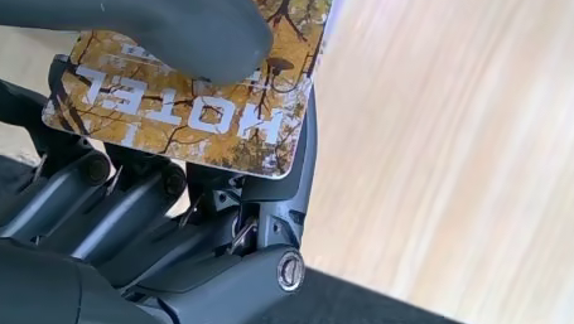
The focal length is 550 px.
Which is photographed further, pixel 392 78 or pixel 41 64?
pixel 392 78

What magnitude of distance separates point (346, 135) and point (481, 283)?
12.8 cm

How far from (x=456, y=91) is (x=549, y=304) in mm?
155

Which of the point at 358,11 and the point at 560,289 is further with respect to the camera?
the point at 560,289

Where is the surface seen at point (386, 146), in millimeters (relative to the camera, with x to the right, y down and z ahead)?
(50, -8, 282)

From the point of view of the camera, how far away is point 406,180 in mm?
291

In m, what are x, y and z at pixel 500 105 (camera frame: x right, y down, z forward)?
(0.118, -0.032, 0.308)

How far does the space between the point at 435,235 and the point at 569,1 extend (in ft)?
0.51

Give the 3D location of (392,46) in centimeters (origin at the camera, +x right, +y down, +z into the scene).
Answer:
(5.3, -5.8, 27.5)

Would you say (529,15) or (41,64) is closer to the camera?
(41,64)

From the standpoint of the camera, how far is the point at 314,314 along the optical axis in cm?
115.7

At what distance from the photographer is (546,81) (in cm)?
32.0

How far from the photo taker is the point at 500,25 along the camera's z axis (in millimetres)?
300

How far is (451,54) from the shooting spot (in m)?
0.29

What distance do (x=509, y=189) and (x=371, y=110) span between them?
4.12 inches

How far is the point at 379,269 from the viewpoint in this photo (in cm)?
29.3

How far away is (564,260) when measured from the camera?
0.35 m

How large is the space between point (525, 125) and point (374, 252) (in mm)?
117

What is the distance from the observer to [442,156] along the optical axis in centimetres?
29.8

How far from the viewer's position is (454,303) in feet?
1.05

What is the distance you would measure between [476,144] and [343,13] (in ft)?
0.35
